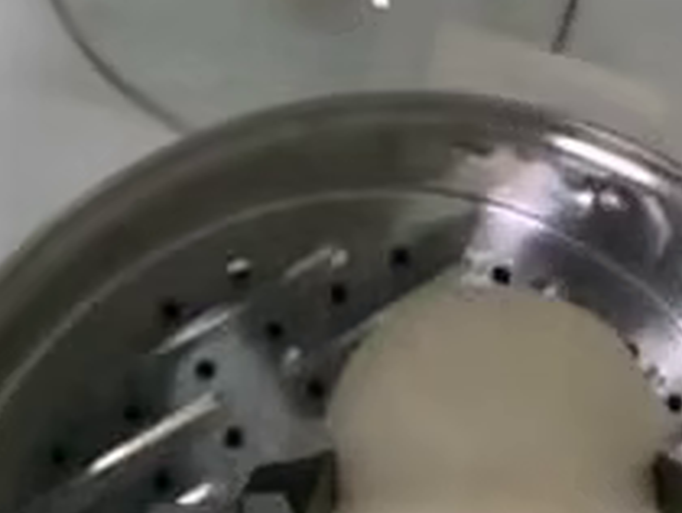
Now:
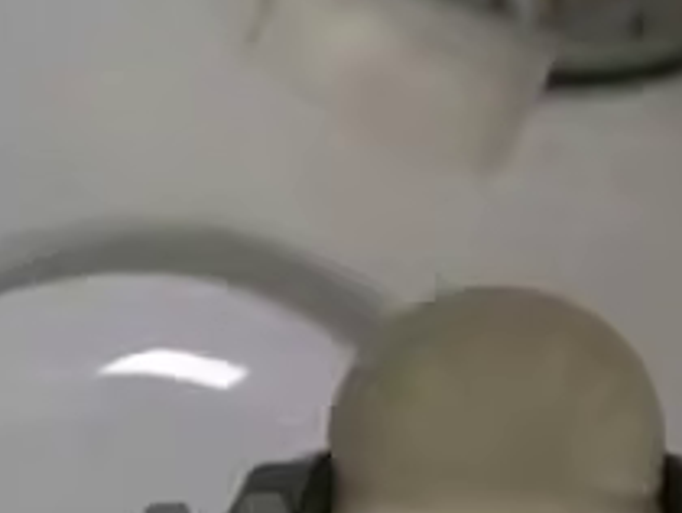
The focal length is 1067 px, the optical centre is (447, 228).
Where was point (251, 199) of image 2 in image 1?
out of view
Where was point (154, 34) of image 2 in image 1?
out of view
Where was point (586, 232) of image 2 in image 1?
out of view
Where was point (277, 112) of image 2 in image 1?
out of view
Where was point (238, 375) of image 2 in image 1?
out of view
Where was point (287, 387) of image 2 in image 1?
out of view
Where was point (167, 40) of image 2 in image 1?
out of view
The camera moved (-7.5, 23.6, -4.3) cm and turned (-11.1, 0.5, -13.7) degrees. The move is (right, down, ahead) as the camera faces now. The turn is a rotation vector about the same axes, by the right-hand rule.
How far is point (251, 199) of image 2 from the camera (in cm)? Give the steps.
In image 1: out of view, so can't triangulate
Estimated depth ≈ 49.1 cm
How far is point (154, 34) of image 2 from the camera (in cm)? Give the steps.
In image 1: out of view, so can't triangulate
Estimated depth ≈ 48.2 cm
